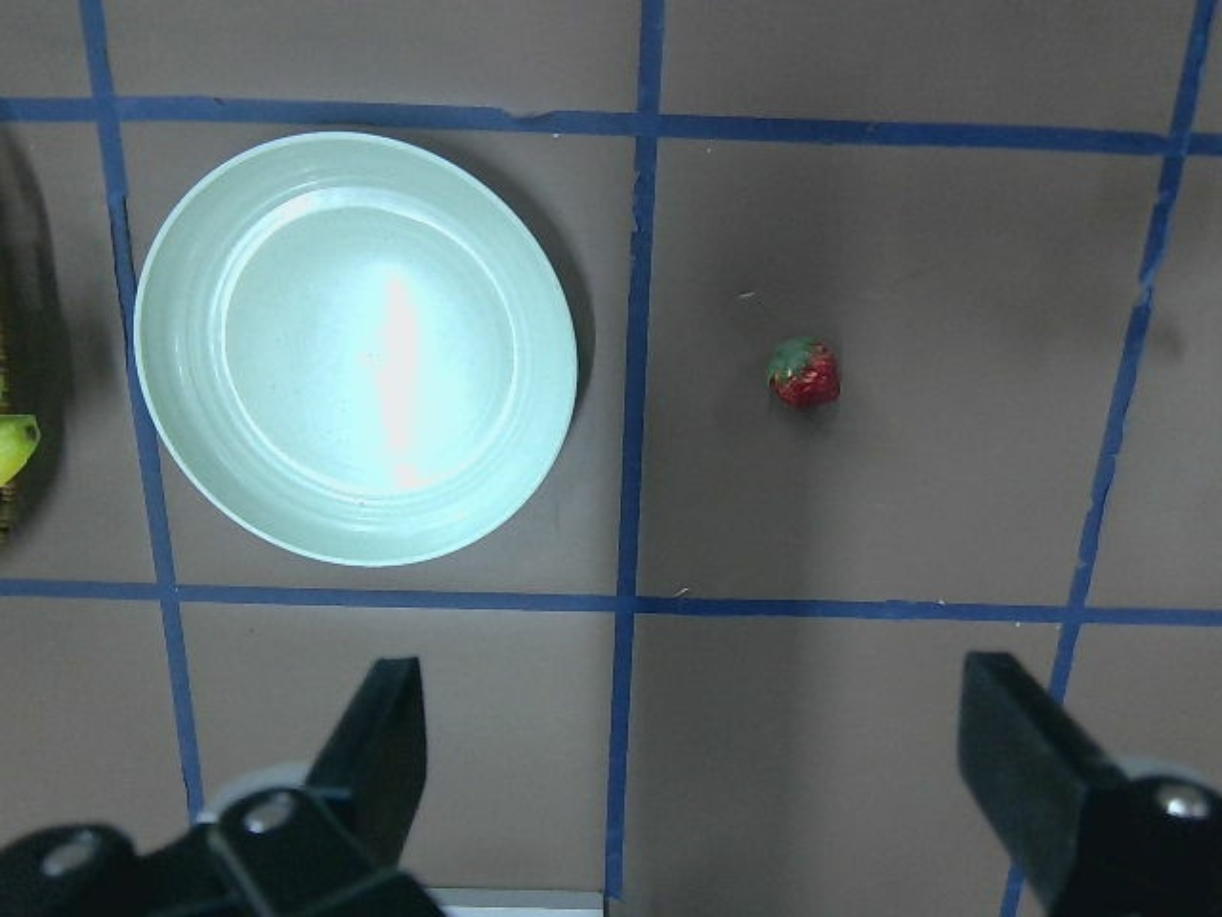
Question: If the camera can't move and both are equally far away, which of the plate at (356, 344) or the strawberry at (806, 373) would need a more wide-angle setting to fill the picture?
Answer: The plate

Question: If the plate at (356, 344) were shoved to the left across the picture, would it head toward the middle or the edge?
Answer: The edge

